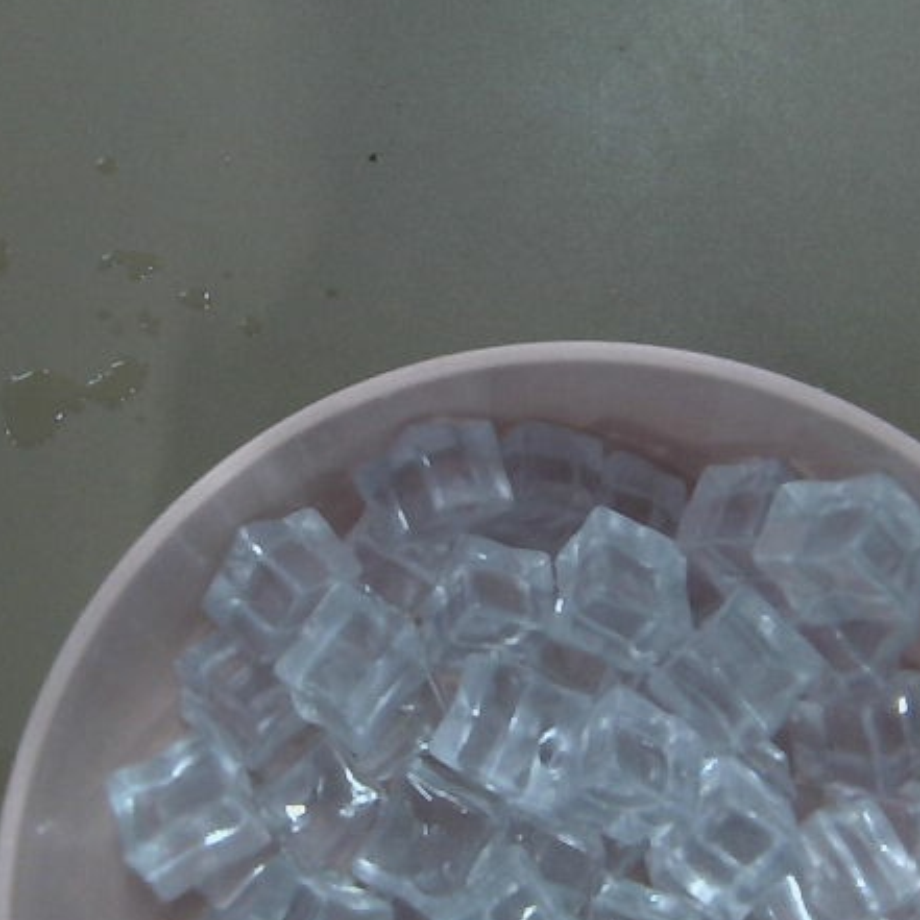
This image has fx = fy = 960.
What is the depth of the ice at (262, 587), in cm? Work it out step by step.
Real size ≈ 3.0 cm
Opposite edges: (223, 627), (326, 524)
Size in pixels = √((326 − 223)² + (627 − 524)²) = 146 px
Depth = focal length × real size / size in pixels = 960 × 3.0 / 146 = 19.7 cm
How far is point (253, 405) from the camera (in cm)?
26.6
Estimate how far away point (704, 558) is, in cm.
19.6
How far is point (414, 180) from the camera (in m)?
0.265
